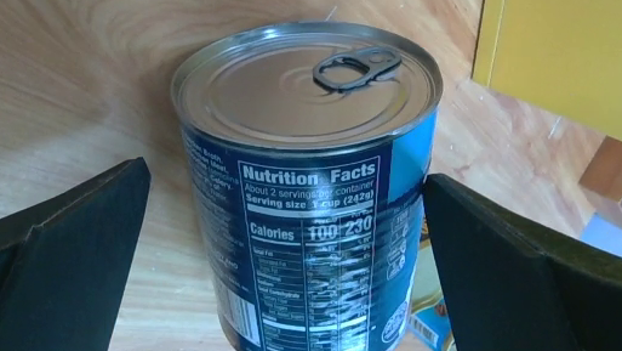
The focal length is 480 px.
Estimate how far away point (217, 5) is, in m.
0.172
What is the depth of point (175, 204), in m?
0.197
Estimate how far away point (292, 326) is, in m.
0.149
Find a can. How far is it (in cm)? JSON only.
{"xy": [307, 118], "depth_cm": 12.8}
